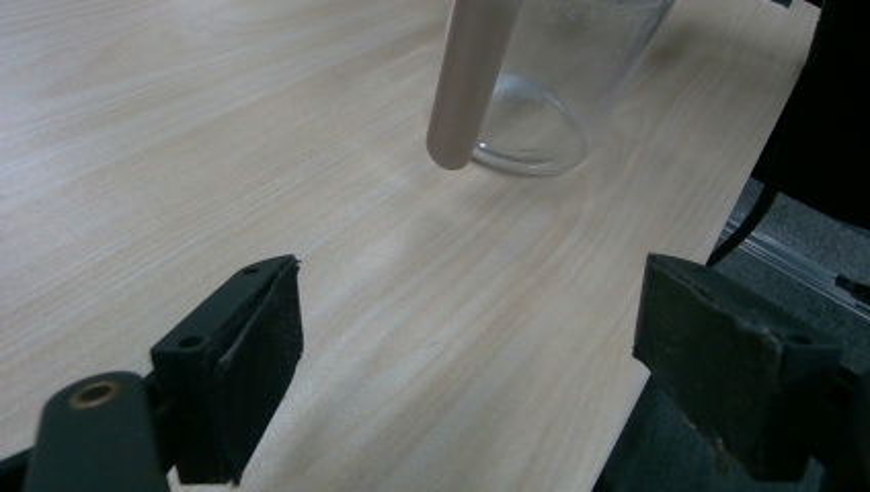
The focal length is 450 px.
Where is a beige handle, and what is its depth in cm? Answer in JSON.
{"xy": [475, 37], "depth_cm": 12.3}
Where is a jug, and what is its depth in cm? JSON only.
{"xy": [542, 56], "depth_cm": 15.0}
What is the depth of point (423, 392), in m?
0.13
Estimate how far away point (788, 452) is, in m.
0.06
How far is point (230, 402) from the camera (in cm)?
6.6
